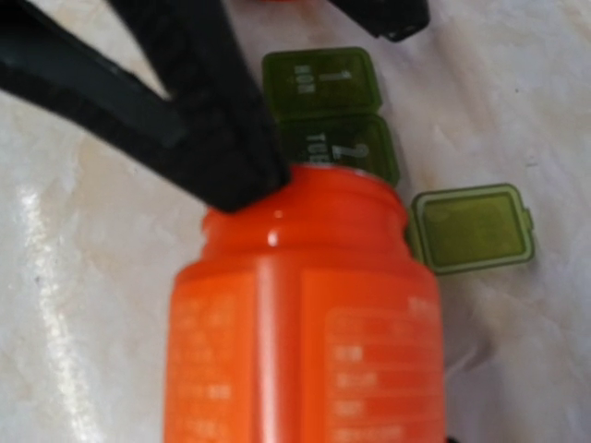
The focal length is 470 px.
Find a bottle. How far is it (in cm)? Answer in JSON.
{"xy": [305, 341], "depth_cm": 6.4}
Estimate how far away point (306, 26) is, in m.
0.20
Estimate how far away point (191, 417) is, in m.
0.07
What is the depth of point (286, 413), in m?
0.06
